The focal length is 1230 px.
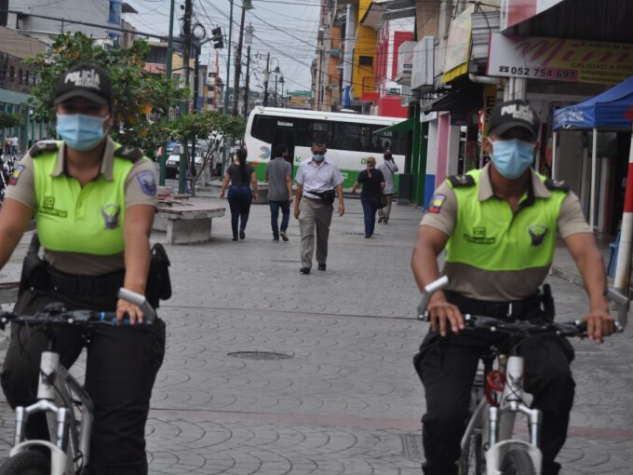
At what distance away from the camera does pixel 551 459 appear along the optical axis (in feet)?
15.0

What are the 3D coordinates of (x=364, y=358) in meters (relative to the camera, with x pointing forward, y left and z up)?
(9.79, -0.38, -0.96)

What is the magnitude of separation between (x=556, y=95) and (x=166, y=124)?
15150mm

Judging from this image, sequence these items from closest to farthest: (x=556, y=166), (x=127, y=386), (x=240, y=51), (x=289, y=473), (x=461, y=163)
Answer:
(x=127, y=386) < (x=289, y=473) < (x=556, y=166) < (x=461, y=163) < (x=240, y=51)

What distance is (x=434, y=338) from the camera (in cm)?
460

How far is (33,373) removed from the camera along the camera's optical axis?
14.1 ft

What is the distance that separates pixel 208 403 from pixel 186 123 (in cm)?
3331

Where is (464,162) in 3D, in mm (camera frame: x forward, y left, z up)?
(37382, -4465, 2268)

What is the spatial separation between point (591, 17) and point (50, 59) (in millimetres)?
8927

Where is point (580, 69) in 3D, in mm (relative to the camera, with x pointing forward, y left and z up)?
(19895, -4247, 2704)

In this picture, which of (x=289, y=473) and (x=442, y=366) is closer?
(x=442, y=366)

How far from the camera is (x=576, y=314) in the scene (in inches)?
519

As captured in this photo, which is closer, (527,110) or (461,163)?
(527,110)

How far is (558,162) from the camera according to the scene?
27280 millimetres

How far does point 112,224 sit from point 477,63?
68.8 ft

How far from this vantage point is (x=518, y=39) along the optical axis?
65.5ft

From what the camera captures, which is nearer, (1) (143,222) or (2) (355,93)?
(1) (143,222)

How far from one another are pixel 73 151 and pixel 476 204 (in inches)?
58.1

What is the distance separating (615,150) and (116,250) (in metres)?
21.2

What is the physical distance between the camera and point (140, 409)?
4.35 metres

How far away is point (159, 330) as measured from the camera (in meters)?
4.56

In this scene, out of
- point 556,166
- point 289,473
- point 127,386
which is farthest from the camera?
point 556,166

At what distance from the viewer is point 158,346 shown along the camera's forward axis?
4.53 m
